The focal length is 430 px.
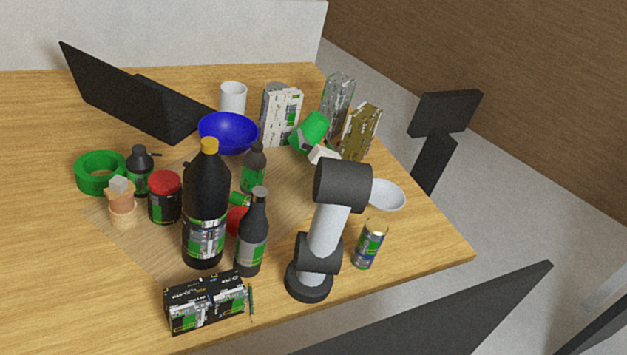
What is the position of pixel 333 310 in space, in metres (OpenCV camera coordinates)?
(0.090, 0.615, 1.988)

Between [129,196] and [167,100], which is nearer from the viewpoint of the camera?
[129,196]

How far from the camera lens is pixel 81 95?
1227mm

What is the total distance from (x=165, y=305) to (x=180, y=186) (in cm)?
26.4

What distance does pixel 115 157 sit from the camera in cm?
104.2

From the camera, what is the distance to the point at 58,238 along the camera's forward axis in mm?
899

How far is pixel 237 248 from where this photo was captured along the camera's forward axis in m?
0.88

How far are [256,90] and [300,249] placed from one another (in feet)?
2.67

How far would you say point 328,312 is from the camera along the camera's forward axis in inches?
77.86

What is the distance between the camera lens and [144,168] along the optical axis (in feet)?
3.19

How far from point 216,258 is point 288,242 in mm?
183

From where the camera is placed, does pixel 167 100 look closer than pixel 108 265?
No

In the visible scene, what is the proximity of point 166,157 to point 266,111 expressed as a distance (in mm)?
294

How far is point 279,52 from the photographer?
1654 mm

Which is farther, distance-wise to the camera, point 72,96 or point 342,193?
point 72,96

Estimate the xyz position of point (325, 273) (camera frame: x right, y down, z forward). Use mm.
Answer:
(24, 191, 858)

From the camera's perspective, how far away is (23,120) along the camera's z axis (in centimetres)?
114.0
